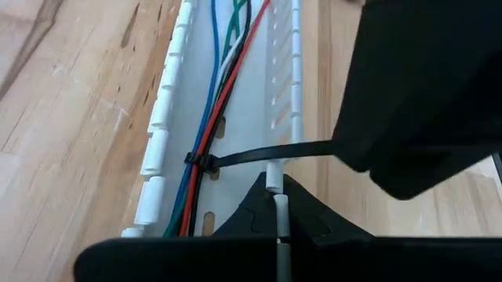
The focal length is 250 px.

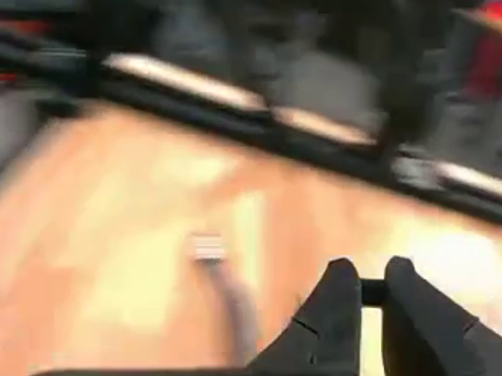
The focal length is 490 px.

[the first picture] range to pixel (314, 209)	7.3 cm
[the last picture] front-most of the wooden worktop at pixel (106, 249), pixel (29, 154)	the wooden worktop at pixel (106, 249)
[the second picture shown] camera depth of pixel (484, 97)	315.8 cm
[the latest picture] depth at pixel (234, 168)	53.5 cm
